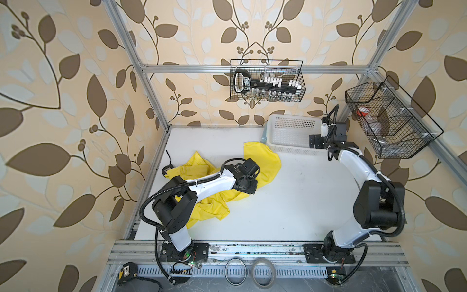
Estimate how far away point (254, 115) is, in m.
1.207
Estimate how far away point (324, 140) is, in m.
0.791
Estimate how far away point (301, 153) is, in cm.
105.0
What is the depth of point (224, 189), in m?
0.602
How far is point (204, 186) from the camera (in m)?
0.520
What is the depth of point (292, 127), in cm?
119.2
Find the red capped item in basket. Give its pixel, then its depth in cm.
(363, 111), 82.1 cm
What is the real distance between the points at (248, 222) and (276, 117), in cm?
66.0
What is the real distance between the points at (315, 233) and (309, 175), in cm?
30.1
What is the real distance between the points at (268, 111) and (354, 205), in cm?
77.5
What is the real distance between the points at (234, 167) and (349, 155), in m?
0.397
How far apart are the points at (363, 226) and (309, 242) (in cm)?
35.4
